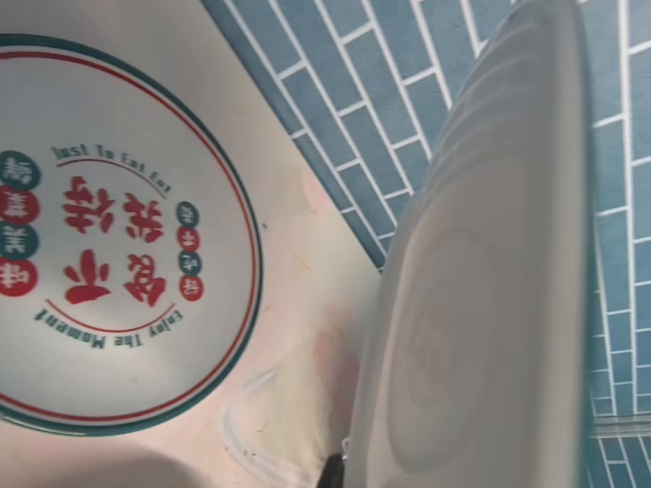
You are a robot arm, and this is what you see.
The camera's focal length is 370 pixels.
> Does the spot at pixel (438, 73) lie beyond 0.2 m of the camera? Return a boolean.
True
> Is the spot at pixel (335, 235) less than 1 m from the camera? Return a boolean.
True
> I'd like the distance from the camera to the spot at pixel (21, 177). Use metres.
Roughly 0.207 m
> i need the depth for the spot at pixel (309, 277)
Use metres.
Roughly 0.401 m
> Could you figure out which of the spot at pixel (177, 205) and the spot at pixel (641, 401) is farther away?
The spot at pixel (641, 401)
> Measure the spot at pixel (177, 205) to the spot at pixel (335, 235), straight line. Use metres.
Roughly 0.223 m
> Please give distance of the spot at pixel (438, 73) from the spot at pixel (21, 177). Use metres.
Roughly 0.350 m
